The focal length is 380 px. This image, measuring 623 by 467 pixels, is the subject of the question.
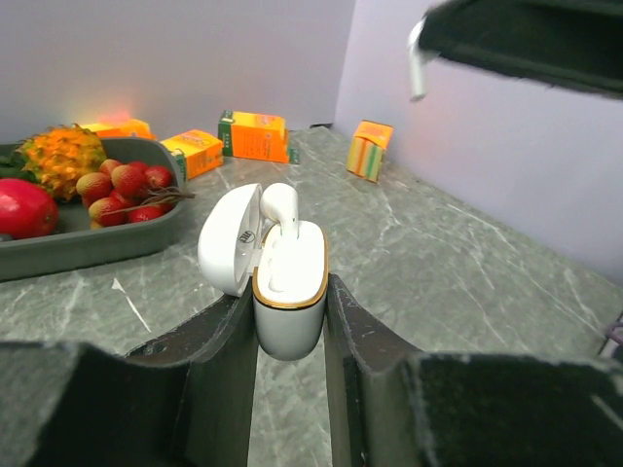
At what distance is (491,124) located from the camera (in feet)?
2.28

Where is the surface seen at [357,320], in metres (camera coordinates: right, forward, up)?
(0.012, 0.096, -0.021)

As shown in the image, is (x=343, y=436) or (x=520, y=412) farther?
(x=343, y=436)

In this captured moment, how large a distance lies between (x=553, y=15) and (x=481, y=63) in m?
0.03

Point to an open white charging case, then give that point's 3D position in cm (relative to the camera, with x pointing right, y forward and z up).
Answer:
(289,282), at (-0.6, 11.3, -1.4)

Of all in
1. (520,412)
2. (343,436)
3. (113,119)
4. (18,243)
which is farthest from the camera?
(113,119)

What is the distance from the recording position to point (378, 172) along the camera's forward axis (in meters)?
0.74

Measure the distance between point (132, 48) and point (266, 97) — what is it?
0.945 feet

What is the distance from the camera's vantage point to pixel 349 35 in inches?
34.08

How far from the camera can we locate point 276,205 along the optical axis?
13.8cm

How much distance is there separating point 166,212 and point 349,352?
46.8cm

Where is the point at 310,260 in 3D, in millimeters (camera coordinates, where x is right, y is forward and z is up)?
(0, 123, -8)

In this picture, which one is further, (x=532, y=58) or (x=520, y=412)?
(x=532, y=58)

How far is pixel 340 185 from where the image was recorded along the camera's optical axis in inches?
28.28

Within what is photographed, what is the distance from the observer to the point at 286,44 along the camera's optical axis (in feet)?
2.60

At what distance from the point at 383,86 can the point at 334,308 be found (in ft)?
2.73

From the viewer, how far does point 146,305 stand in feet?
1.40

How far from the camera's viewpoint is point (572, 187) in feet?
2.06
